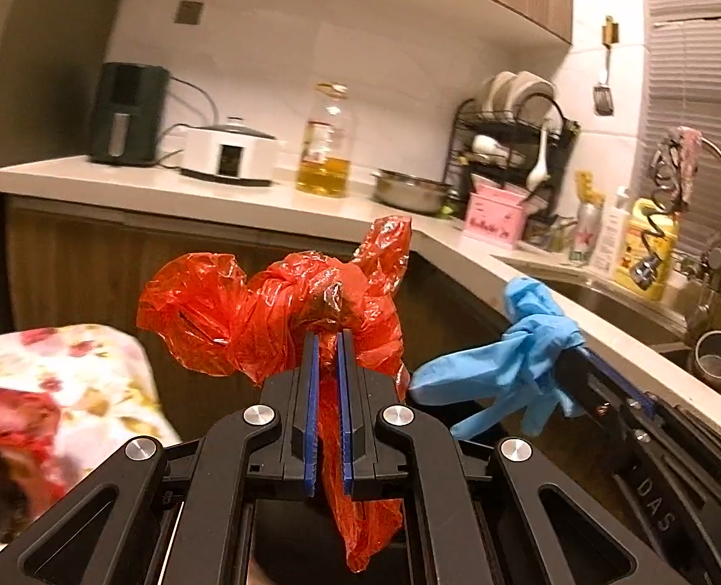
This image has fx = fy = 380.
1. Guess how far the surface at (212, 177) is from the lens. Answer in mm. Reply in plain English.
I'd estimate 897 mm.
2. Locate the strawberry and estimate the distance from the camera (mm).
I can't tell, because I don't see any strawberry.
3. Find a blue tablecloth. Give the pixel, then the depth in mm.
I'd need a view that shows the blue tablecloth, and this one doesn't.
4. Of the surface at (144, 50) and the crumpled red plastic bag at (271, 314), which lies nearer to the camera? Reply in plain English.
The crumpled red plastic bag at (271, 314), by the look of it.
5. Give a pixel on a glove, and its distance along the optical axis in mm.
(514, 364), 161 mm
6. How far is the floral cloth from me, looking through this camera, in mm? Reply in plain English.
Roughly 380 mm from the viewpoint.
